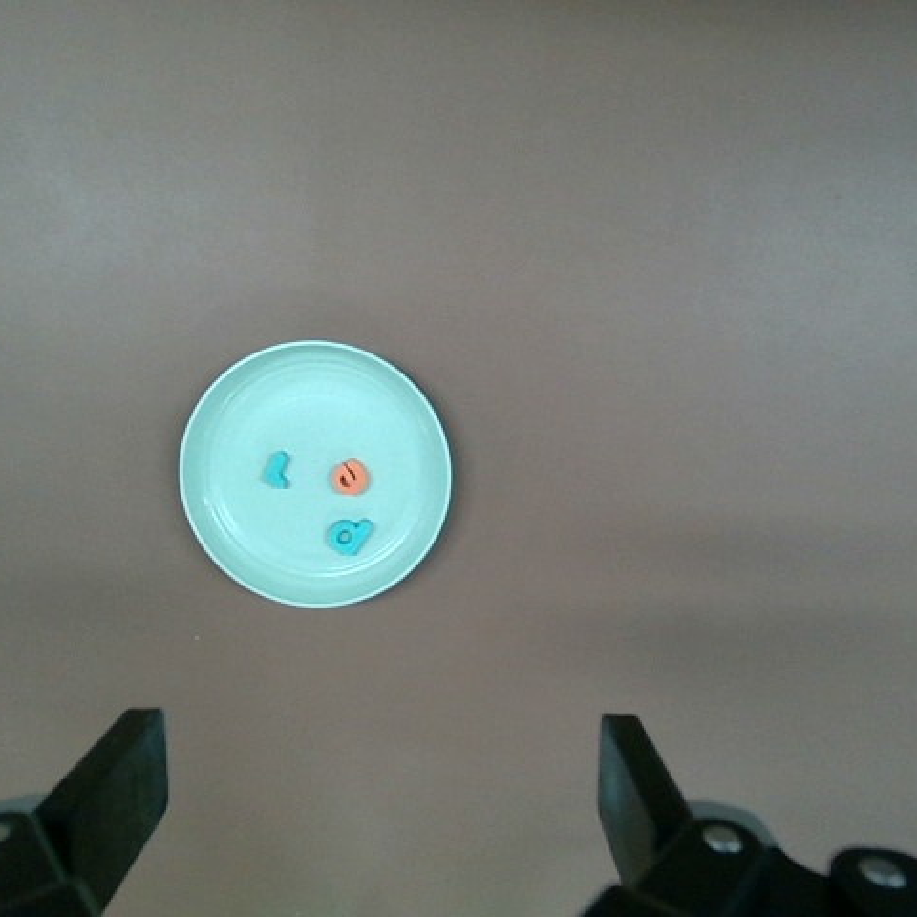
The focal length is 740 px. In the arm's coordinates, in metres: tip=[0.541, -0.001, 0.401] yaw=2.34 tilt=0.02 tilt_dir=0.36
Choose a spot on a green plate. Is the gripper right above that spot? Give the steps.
Green plate: pixel (277, 516)
Where the gripper would land: (423, 469)
Error right in the picture ≈ -0.112 m
Error up in the picture ≈ -0.036 m
Picture right, in the arm's axes = (cos(yaw), sin(yaw)) = (cos(2.34), sin(2.34)) = (-0.696, 0.718)
Picture up, in the arm's axes = (-sin(yaw), cos(yaw)) = (-0.718, -0.696)
Move = error right × picture right + error up × picture up = -0.112 × (-0.696, 0.718) + (-0.036) × (-0.718, -0.696) = (0.104, -0.055) m
Target = tip + move = (0.541, -0.001) + (0.104, -0.055) = (0.645, -0.056) m
Distance to move = √(0.104² + (-0.055)²) = 0.118 m
Lined up (within 0.02 m)? 0.118 ≥ 0.02, so no
